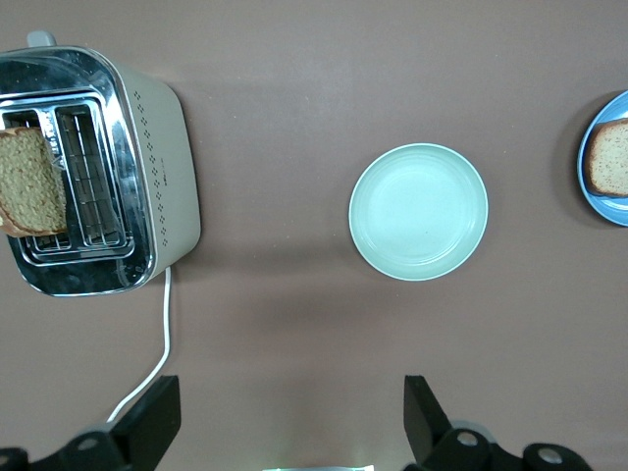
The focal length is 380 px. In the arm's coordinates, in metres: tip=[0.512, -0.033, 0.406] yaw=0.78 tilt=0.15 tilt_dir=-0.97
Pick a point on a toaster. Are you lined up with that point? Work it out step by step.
Toaster: pixel (162, 177)
Spot straight below the gripper: (317, 215)
Offset right in the image ≈ -0.172 m
Offset up in the image ≈ 0.070 m
Image right, in the arm's axes = (cos(yaw), sin(yaw)) = (cos(0.78), sin(0.78)) = (0.711, 0.703)
Image up, in the arm's axes = (-sin(yaw), cos(yaw)) = (-0.703, 0.711)
Move = offset right × image right + offset up × image up = -0.172 × (0.711, 0.703) + 0.070 × (-0.703, 0.711) = (-0.172, -0.071) m
Goal = tip + move = (0.512, -0.033) + (-0.172, -0.071) = (0.340, -0.104) m
Length of the move = √((-0.172)² + (-0.071)²) = 0.186 m
Lined up (within 0.02 m)? 0.186 ≥ 0.02, so no
